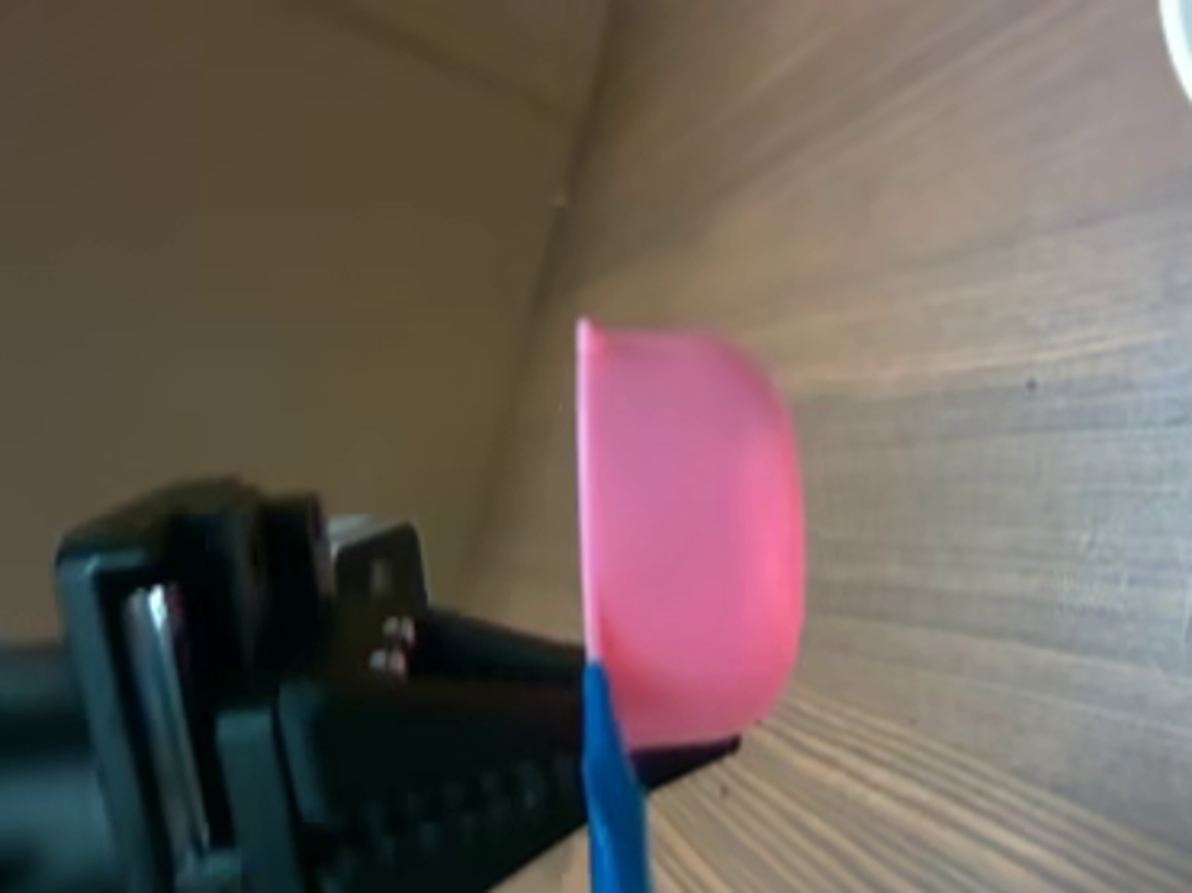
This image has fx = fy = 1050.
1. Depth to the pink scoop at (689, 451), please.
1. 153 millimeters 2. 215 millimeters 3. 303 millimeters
1
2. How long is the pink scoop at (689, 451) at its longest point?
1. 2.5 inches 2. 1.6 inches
1
